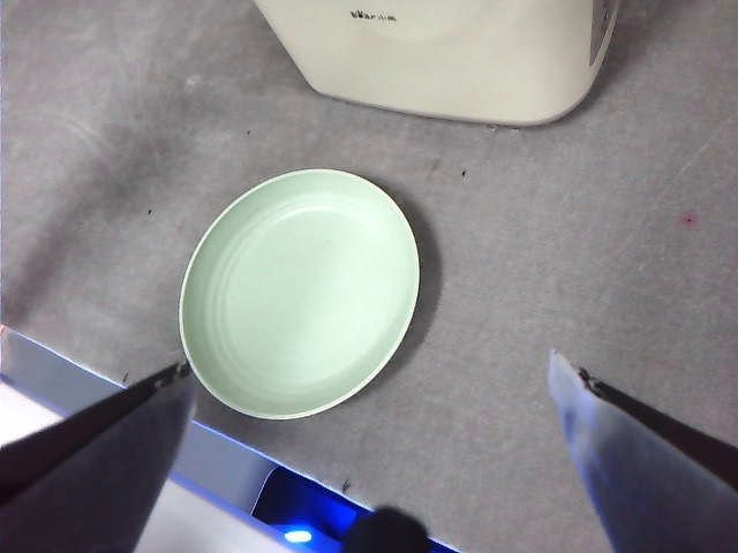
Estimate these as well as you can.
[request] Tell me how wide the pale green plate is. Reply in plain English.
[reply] 0.198 m wide.
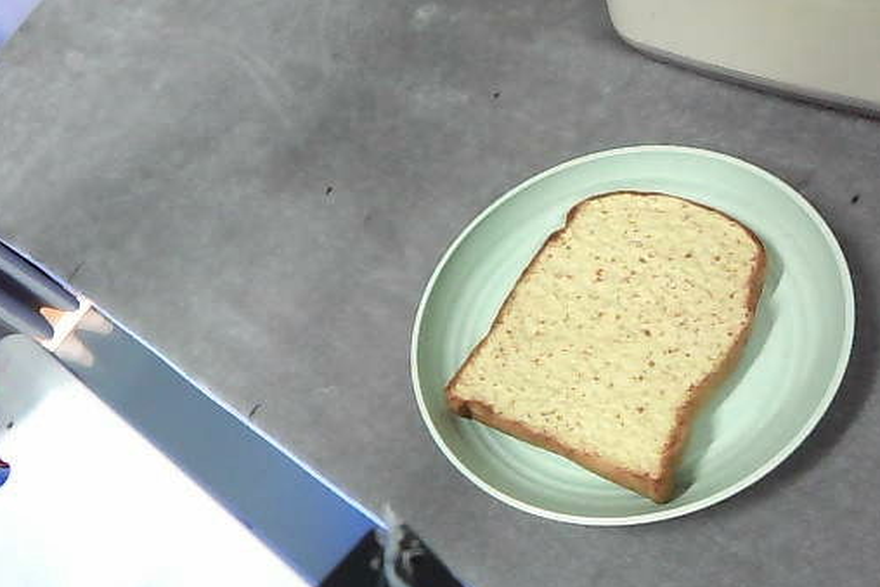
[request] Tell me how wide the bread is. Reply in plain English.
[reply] 0.110 m wide.
